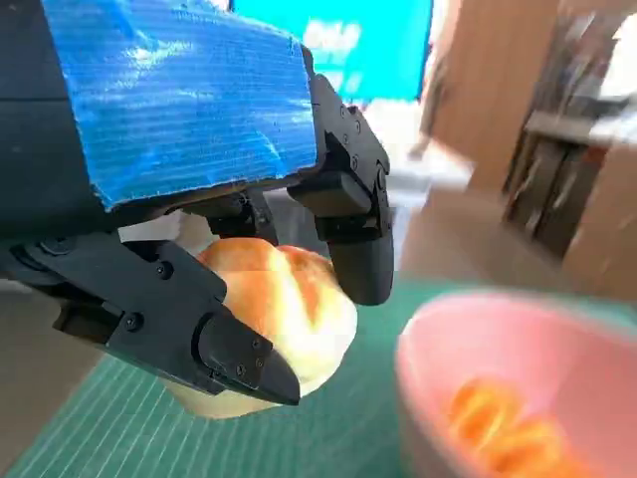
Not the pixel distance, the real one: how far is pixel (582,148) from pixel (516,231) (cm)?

81.1 centimeters

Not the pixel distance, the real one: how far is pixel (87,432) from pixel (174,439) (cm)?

5.3 centimeters

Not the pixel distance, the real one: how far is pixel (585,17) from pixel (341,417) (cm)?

360.6 centimeters

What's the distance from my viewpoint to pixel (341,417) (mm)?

281 millimeters

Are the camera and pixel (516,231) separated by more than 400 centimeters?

nope

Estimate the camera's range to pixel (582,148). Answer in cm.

242.7 centimeters

